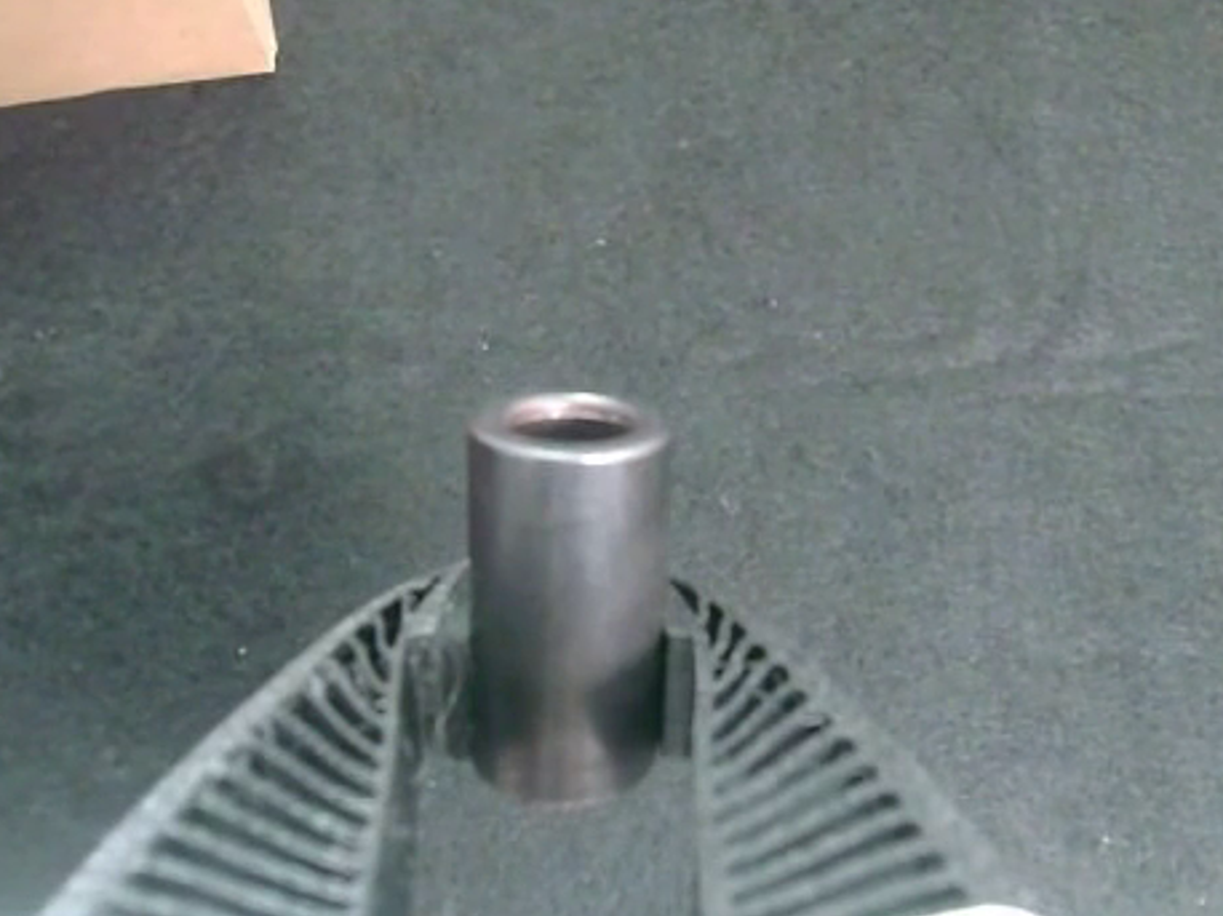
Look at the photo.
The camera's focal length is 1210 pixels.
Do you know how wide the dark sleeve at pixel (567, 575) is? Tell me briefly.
Width-wise, the dark sleeve at pixel (567, 575) comes in at 0.018 metres.

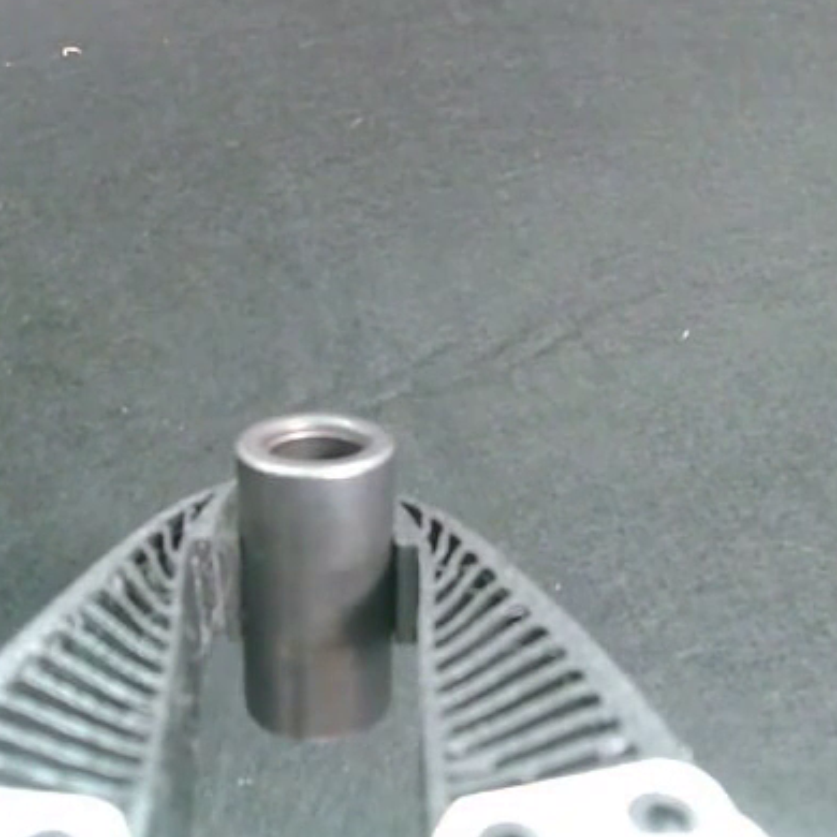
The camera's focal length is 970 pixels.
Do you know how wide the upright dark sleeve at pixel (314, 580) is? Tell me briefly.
Width-wise, the upright dark sleeve at pixel (314, 580) comes in at 0.019 metres.

